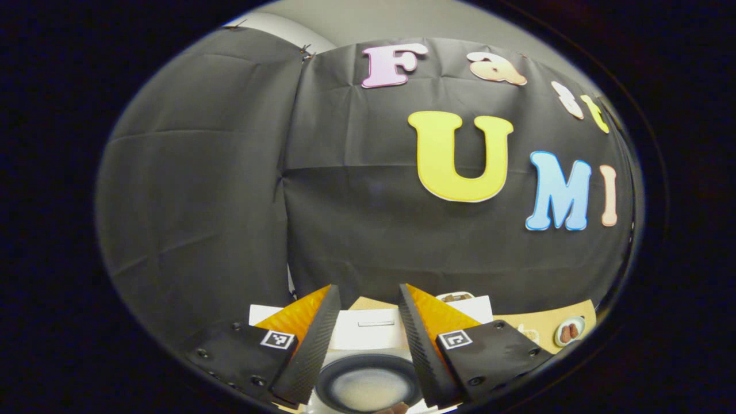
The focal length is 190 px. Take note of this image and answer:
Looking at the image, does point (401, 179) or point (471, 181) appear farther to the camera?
point (401, 179)

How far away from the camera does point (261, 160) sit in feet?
1.983

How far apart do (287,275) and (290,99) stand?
0.941 metres

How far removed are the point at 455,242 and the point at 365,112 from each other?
61.7 cm

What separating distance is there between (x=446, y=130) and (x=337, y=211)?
503 mm

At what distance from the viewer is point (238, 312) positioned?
0.469 m

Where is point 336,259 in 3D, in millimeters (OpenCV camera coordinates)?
(-130, 222, 701)

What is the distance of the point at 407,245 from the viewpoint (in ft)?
1.998

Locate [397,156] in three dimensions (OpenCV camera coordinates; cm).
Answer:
(9.6, -20.3, 57.8)

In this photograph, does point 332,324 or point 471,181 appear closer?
point 332,324

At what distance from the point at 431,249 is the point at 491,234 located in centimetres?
22.2

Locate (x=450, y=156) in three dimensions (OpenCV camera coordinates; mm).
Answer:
(256, -192, 512)

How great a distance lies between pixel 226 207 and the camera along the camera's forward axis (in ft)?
1.604

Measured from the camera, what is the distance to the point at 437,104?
0.503 m

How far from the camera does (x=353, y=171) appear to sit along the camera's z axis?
0.634 m

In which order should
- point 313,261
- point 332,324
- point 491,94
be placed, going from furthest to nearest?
point 313,261 > point 491,94 > point 332,324

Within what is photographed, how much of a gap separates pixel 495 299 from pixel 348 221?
0.698m

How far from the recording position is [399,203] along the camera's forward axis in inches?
23.62

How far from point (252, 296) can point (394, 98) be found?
1.026 meters

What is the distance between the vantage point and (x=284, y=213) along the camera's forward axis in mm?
719

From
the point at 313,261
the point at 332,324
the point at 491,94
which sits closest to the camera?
the point at 332,324

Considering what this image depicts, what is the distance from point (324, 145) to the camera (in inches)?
26.36

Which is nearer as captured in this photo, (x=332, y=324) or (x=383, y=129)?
(x=332, y=324)
